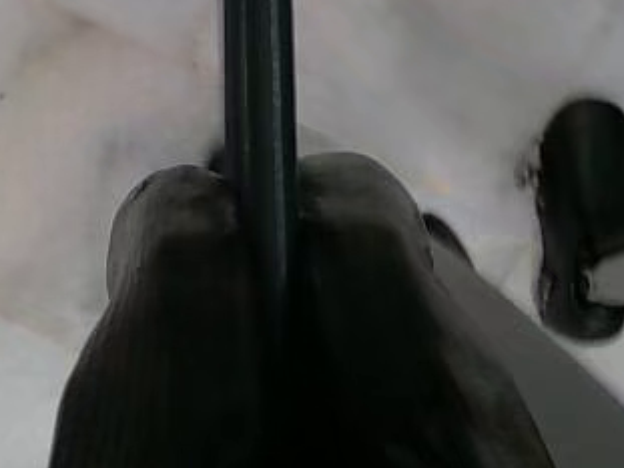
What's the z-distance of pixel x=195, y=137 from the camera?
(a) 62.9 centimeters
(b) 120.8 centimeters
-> (a) 62.9 centimeters
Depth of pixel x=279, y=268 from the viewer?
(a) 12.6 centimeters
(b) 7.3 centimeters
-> (b) 7.3 centimeters
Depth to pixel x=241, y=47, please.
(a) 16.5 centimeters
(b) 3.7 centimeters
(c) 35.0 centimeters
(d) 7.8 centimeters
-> (d) 7.8 centimeters
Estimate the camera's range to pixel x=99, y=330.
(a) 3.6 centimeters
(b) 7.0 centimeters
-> (b) 7.0 centimeters
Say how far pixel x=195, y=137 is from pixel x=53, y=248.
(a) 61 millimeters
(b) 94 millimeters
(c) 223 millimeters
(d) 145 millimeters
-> (d) 145 millimeters
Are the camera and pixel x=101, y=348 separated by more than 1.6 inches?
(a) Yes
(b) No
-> (a) Yes
